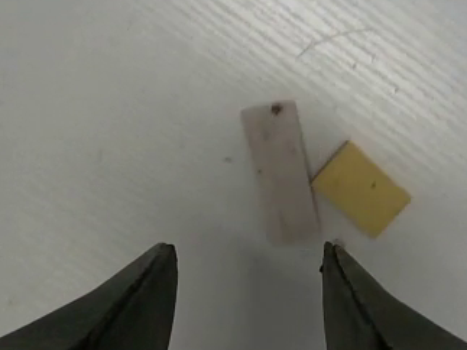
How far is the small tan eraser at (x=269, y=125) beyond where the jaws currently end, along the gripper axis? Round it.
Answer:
0.07 metres
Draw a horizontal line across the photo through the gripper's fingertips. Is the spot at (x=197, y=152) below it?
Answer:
no
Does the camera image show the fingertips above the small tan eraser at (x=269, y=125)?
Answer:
no
